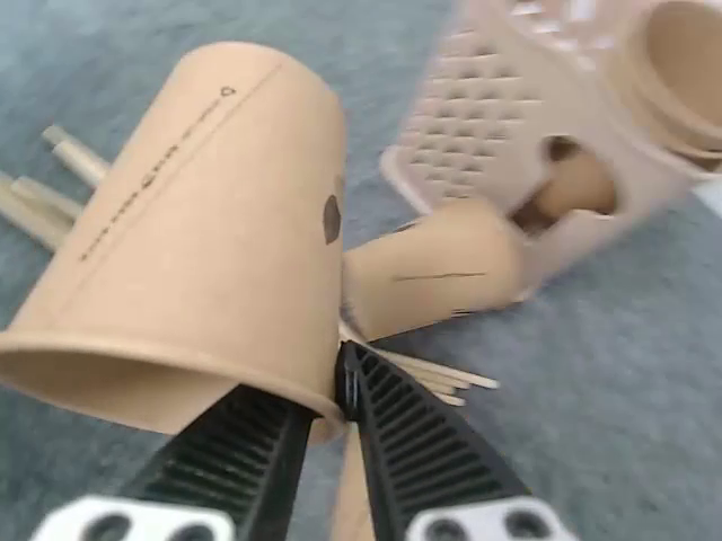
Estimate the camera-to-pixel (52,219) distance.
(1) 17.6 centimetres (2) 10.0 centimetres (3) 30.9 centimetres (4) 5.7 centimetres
(3) 30.9 centimetres
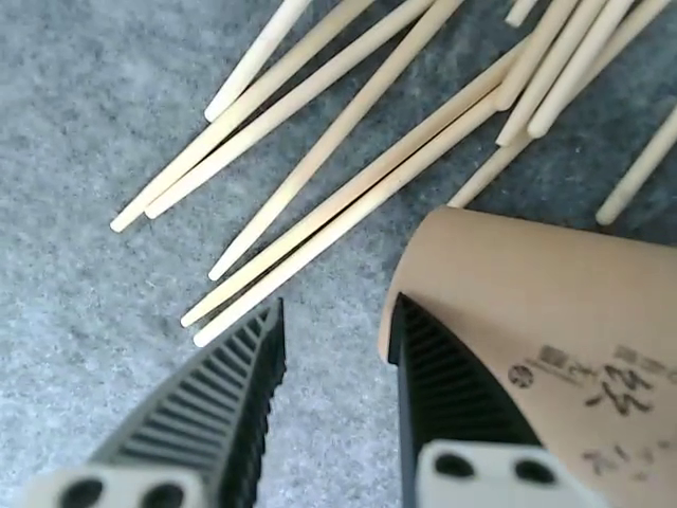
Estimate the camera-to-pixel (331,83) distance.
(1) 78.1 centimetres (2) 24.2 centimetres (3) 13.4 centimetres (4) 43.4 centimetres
(3) 13.4 centimetres
